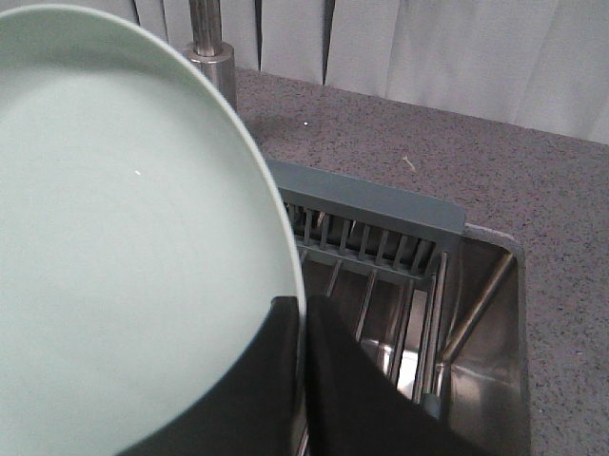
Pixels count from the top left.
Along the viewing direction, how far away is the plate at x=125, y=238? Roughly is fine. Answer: Looks like 163 millimeters.
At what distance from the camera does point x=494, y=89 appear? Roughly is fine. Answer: It's roughly 501 millimeters from the lens.
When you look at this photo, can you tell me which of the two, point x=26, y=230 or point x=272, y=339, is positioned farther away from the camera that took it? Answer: Point x=26, y=230, by depth.
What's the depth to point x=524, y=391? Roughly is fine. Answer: Close to 300 millimeters.
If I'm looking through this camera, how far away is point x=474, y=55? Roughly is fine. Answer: 485 millimeters, roughly.
